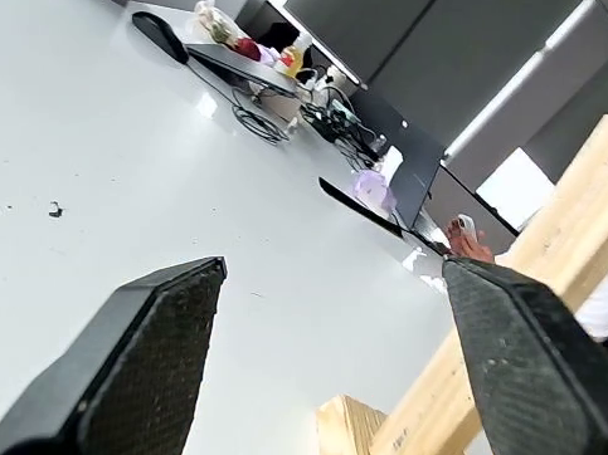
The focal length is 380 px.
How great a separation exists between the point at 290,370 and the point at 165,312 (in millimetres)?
213

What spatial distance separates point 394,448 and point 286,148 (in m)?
0.645

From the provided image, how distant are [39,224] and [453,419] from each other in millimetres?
239

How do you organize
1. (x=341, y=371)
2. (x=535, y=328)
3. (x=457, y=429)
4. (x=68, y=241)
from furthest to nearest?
(x=341, y=371) → (x=68, y=241) → (x=457, y=429) → (x=535, y=328)

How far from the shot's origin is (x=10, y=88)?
0.299 m

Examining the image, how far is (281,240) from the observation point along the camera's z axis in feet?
1.362

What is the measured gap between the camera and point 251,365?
0.797 ft

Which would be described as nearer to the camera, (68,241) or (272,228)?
(68,241)

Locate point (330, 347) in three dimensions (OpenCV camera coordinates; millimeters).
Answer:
(23, 103, 320)

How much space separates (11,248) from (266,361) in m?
0.154

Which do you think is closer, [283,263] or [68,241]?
[68,241]

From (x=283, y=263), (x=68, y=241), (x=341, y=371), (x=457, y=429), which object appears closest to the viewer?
(x=457, y=429)

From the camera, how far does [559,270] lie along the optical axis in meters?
0.161

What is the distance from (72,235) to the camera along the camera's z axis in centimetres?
22.9

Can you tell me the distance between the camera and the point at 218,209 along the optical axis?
375 mm

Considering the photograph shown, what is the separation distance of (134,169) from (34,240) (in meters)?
0.131

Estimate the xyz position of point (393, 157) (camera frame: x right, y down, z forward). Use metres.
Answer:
(0.211, -0.164, 0.895)

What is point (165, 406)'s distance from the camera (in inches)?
2.74

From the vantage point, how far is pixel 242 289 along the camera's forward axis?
29.9cm

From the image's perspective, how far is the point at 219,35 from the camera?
1.180 metres

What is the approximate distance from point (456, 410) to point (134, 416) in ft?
0.528

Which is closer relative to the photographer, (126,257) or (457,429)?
(457,429)

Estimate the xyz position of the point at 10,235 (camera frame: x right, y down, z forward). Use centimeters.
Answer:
(-14.8, 0.4, 20.2)
